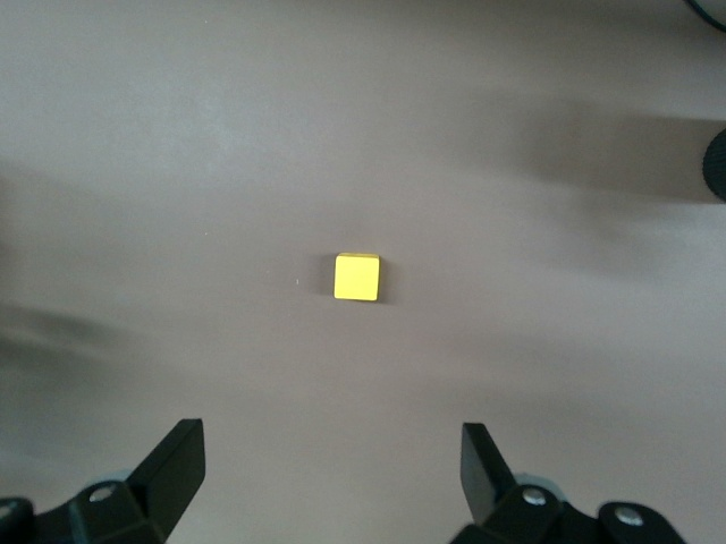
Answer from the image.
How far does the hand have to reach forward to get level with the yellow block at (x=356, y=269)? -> 34.3 centimeters
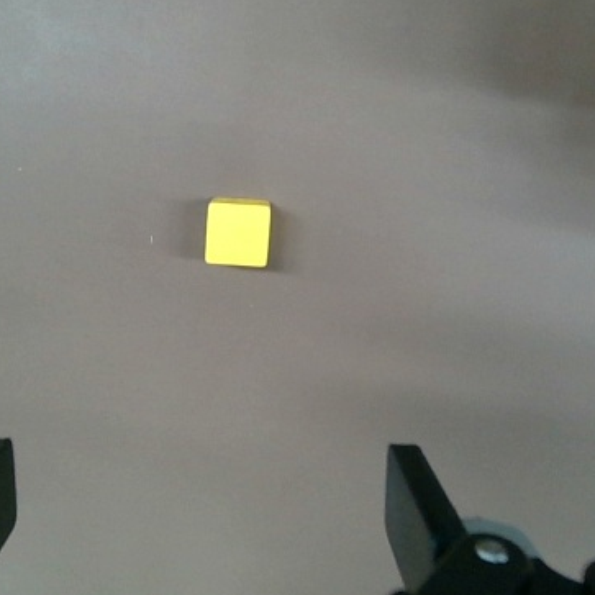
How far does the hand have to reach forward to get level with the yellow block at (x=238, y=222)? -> 34.3 centimeters
